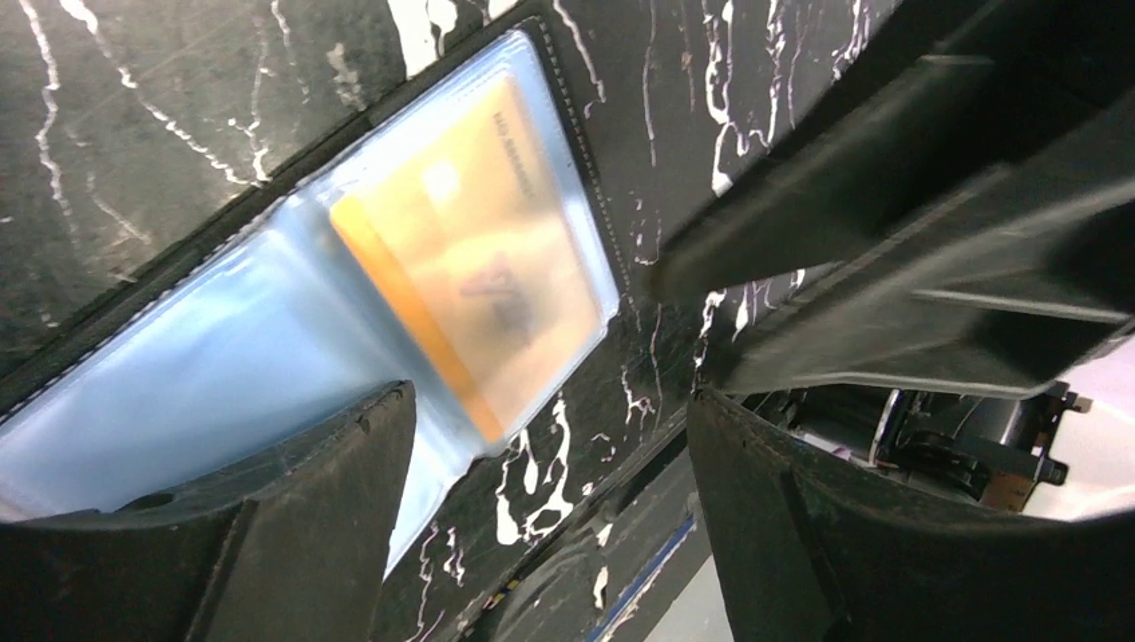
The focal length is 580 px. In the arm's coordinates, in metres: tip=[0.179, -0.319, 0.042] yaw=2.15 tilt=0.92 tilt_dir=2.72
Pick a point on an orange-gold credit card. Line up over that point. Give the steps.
Orange-gold credit card: at (455, 233)
Going straight down, the gripper lands at: (482, 363)
Gap right in the picture ≈ -0.006 m
Gap up in the picture ≈ 0.039 m
Picture right, in the arm's axes = (cos(yaw), sin(yaw)) = (cos(2.15), sin(2.15)) = (-0.547, 0.837)
Picture up, in the arm's axes = (-sin(yaw), cos(yaw)) = (-0.837, -0.547)
Move = gap right * picture right + gap up * picture up = -0.006 * (-0.547, 0.837) + 0.039 * (-0.837, -0.547) = (-0.029, -0.026) m
Target = tip + move = (0.179, -0.319) + (-0.029, -0.026) = (0.150, -0.345) m
Distance to move = sqrt((-0.029)^2 + (-0.026)^2) = 0.039 m
Lined up before the move (within 0.02 m)? 0.039 >= 0.02, so no
